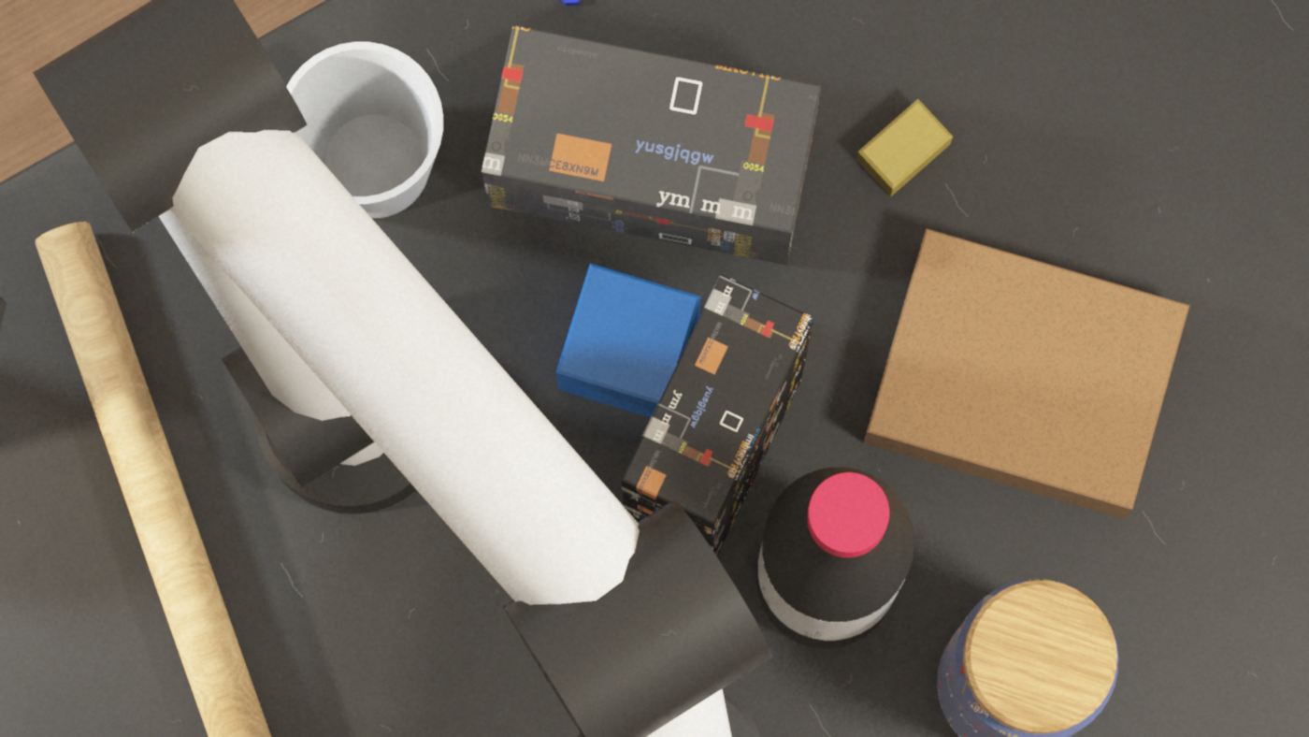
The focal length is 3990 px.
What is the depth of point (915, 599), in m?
1.72
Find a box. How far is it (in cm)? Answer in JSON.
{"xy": [720, 410], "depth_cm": 156.9}
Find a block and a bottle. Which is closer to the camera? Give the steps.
Block: at (904, 148), depth ≈ 173.0 cm
Bottle: at (833, 556), depth ≈ 151.4 cm
Comparison: 151.4 < 173.0
Closer to the camera: bottle
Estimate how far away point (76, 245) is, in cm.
171.9
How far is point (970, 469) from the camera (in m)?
1.71
